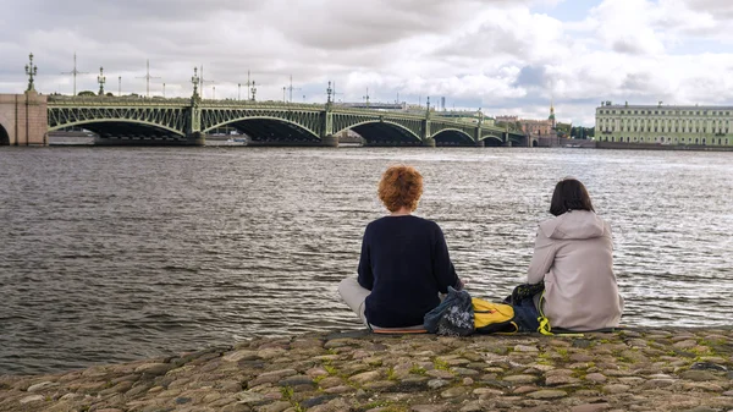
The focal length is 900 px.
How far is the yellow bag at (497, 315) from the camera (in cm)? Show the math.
Edge pixels: (473, 315), (514, 315)
Actual size ≈ 30.4 cm
Apparent size = 514 - 473 = 41 px
Distance = focal length · actual size / apparent size = 900 · 30.4 / 41 = 667.3 cm
